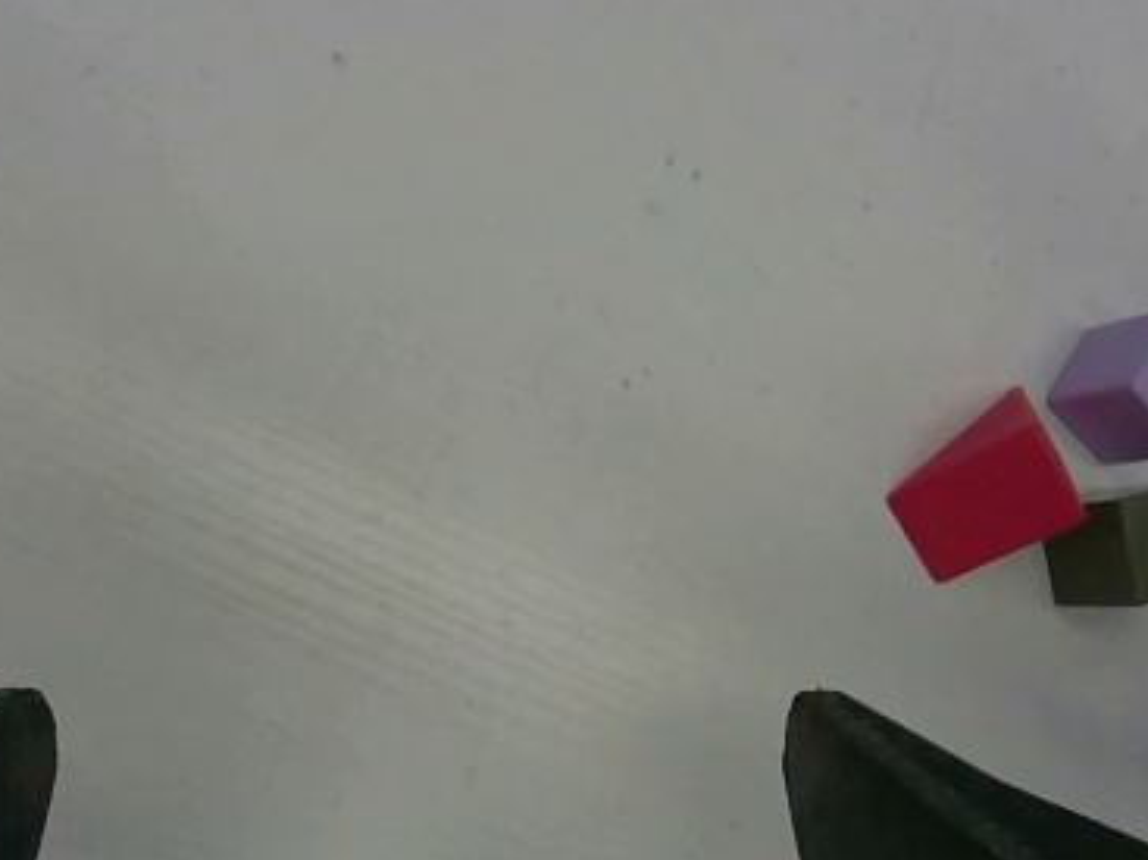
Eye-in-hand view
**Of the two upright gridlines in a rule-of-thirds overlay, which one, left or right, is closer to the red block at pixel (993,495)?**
right

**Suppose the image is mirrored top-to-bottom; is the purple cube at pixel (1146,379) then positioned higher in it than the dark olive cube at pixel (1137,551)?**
no

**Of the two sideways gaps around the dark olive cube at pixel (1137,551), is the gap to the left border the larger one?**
yes

